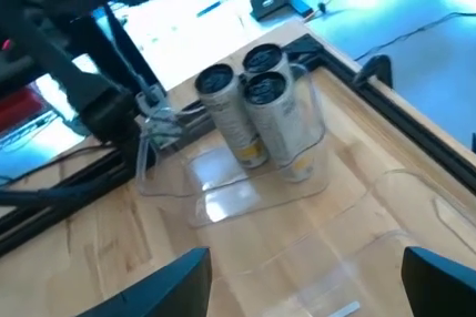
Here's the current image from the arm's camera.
Do I correct left or right to get aligned with the soda can at pixel (266, 59)?

left

How far must you still advance to be level with the soda can at pixel (266, 59)? Answer in inches. A rough figure will do.

15 inches

Tell me whether the hand should shift up or down, as the wrist camera sees it, to point at the soda can at pixel (266, 59).

up

